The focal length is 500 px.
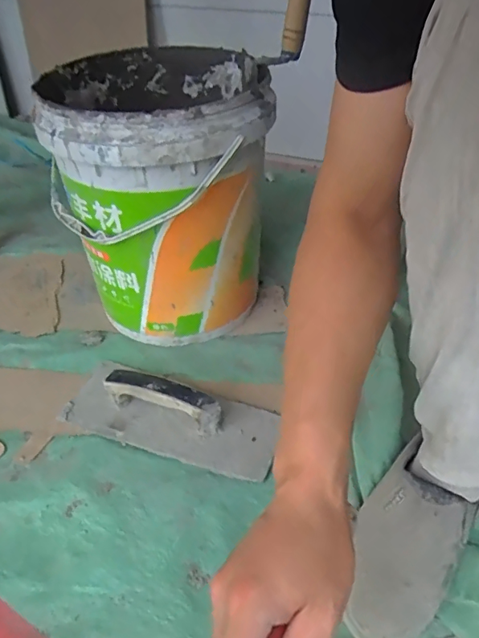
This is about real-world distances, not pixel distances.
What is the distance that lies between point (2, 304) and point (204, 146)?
516mm

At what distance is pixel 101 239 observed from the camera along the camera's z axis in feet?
2.246

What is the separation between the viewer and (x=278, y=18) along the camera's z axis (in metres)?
1.742

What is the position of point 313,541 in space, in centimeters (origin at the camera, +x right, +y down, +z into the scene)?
(4.8, 14.5, 32.7)

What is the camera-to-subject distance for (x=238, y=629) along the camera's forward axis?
29.4 centimetres

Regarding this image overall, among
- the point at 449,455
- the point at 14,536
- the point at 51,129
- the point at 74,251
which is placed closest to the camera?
the point at 449,455

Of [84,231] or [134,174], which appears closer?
[134,174]

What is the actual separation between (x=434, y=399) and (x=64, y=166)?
0.544 meters

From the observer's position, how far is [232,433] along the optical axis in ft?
2.172

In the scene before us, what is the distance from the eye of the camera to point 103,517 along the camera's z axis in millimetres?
580

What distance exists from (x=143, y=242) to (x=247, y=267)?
0.202 metres

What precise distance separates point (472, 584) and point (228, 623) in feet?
1.046

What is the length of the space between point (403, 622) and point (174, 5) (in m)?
1.543

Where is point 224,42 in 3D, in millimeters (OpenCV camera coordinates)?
(-48, -893, 1631)

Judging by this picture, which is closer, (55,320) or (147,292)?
(147,292)

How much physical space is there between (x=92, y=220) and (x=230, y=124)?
0.234 meters

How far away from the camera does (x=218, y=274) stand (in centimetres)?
74.8

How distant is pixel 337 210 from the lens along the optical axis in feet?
1.420

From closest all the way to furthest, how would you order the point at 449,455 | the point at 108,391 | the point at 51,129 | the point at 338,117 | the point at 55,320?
the point at 338,117, the point at 449,455, the point at 51,129, the point at 108,391, the point at 55,320

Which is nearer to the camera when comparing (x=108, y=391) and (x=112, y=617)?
(x=112, y=617)

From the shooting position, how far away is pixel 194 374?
0.751m

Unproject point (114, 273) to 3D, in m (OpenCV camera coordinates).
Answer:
(-0.184, -0.067, 0.743)

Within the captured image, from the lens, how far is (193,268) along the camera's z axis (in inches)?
28.31
